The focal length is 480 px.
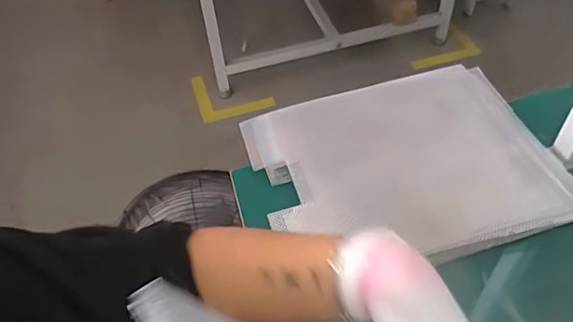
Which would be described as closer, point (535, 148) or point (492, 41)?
point (535, 148)

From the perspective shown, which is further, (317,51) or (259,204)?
(317,51)

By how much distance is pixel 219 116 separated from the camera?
1.858 meters

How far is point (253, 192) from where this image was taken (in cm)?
65.4

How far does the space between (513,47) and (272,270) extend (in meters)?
1.965

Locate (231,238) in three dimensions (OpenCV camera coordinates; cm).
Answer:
(-4.7, 6.6, 41.5)

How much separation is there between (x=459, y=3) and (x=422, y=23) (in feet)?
0.943

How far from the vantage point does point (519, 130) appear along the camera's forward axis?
633 mm

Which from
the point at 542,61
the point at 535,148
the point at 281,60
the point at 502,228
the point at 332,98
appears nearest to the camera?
the point at 502,228

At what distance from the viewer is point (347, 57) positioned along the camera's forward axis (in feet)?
6.165

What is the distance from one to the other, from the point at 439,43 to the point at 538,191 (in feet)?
4.780

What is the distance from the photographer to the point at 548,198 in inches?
22.24

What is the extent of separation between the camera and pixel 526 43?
6.494ft

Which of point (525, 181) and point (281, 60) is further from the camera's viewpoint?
point (281, 60)

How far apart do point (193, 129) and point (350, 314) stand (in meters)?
1.653

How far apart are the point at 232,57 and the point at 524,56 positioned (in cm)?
123.8

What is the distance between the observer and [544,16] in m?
1.895

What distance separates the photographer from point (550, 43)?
6.432 feet

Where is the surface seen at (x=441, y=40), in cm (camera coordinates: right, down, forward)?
(61.3, -47.6, 189.9)

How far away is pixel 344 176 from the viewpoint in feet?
2.027

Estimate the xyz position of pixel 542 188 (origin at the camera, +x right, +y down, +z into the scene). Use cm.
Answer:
(30.3, 3.3, 57.5)

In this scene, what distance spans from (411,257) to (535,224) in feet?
0.980

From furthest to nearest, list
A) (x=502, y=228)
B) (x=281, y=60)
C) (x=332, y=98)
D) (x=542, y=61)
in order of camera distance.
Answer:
1. (x=542, y=61)
2. (x=281, y=60)
3. (x=332, y=98)
4. (x=502, y=228)
